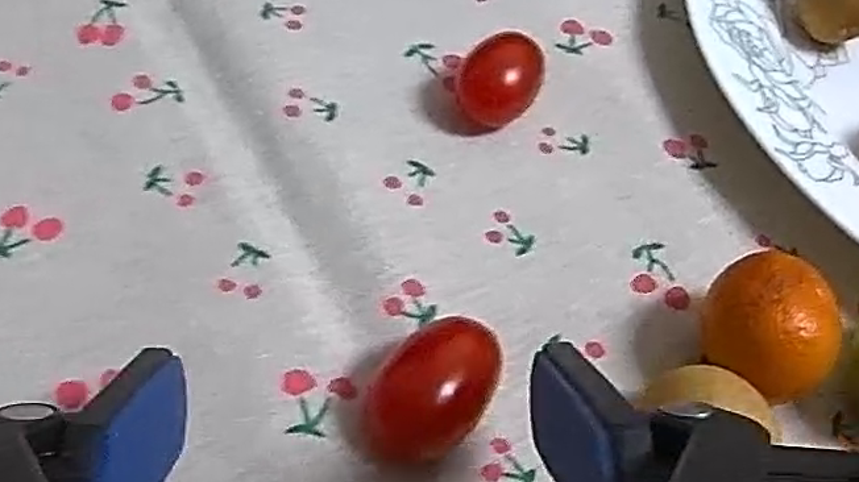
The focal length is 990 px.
(1) Horizontally in the photo, is the path from the red cherry tomato at pixel (431, 387) to the white plate at pixel (820, 108) to the right or to the left?
Solution: right
(2) The gripper's maximum opening is 5 cm. Is the red cherry tomato at pixel (431, 387) too wide to go between the fingers?
Solution: No.
(3) Answer down or up: on screen, which way is the red cherry tomato at pixel (431, 387) from the white plate at pixel (820, 108)?
Solution: down
